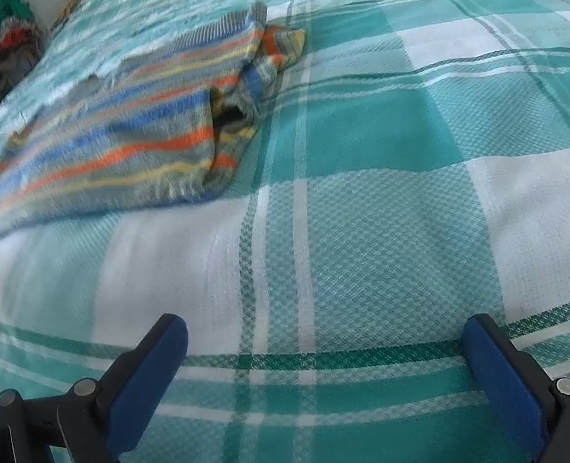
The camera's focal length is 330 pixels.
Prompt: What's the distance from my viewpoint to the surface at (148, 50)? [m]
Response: Around 0.355 m.

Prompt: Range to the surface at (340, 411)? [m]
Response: Roughly 0.081 m.

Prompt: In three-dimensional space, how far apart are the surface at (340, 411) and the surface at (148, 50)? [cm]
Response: 44.1 cm

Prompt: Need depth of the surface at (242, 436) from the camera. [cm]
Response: Somewhere near 8.3 cm.

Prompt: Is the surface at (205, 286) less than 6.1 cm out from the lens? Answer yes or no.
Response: no

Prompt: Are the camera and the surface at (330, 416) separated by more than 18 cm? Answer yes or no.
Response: no

